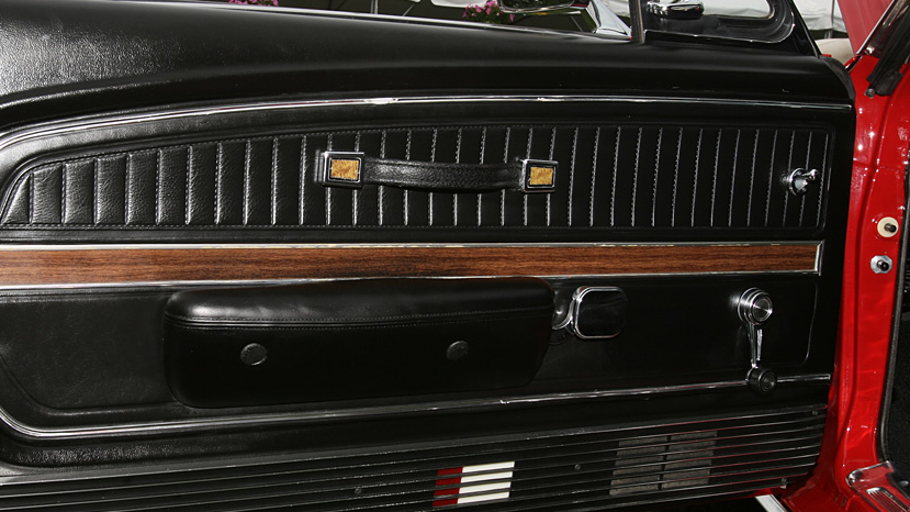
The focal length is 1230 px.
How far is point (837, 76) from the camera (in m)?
1.45
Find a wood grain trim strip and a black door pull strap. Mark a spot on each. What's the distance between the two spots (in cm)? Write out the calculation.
Wood grain trim strip: pixel (361, 263), depth ~ 126.0 cm
Black door pull strap: pixel (434, 174), depth ~ 125.0 cm
Offset in the image plane ~ 11.6 cm
Depth offset = 126.0 - 125.0 = 1.0 cm
Total distance = sqrt(offset in the image plane**2 + depth offset**2) = sqrt(11.6**2 + 1.0**2) = 11.6 cm
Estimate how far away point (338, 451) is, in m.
1.27
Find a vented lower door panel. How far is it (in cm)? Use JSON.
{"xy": [328, 494], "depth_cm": 127.7}
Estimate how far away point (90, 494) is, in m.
1.20
